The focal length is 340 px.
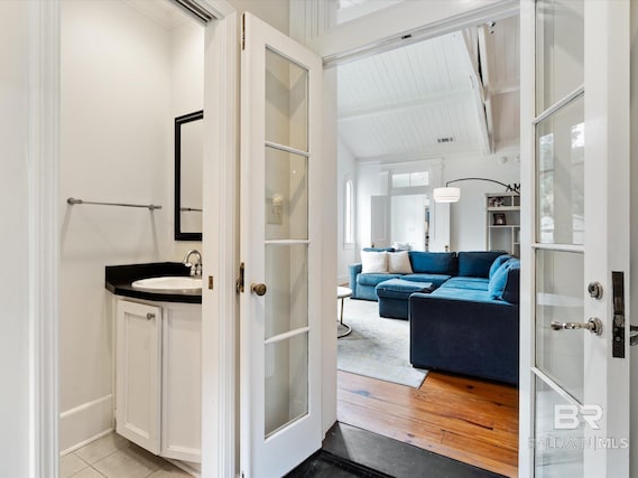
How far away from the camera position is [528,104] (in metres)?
1.29

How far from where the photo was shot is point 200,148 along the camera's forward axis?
7.54ft

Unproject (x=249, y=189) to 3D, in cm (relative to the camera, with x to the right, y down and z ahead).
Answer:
(-30, -21, 145)

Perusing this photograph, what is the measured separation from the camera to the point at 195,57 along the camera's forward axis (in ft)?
7.47

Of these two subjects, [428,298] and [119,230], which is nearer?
[119,230]

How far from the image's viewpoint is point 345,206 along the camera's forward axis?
798cm

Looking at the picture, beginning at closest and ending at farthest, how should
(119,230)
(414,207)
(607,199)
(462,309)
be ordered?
(607,199) → (119,230) → (462,309) → (414,207)

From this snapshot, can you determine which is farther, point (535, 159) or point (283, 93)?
point (283, 93)

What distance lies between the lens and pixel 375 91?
19.1 ft

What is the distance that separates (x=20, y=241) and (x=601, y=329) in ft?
5.00

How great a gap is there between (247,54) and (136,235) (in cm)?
142

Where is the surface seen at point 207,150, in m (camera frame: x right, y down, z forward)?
(-0.49, -0.39, 1.49)

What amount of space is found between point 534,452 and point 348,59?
6.41 feet

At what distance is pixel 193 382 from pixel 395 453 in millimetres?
1125

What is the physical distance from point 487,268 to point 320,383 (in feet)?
15.9

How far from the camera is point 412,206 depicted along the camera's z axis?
7.68m

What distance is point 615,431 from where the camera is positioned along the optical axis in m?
0.86

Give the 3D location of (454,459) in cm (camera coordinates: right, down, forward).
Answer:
(70, 115, 181)

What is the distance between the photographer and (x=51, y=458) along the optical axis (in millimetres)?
915

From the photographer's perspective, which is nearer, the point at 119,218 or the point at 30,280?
the point at 30,280

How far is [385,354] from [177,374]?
7.30 feet

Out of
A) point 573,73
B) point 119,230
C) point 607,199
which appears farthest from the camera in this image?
point 119,230

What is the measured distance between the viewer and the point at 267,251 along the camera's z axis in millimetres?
1631
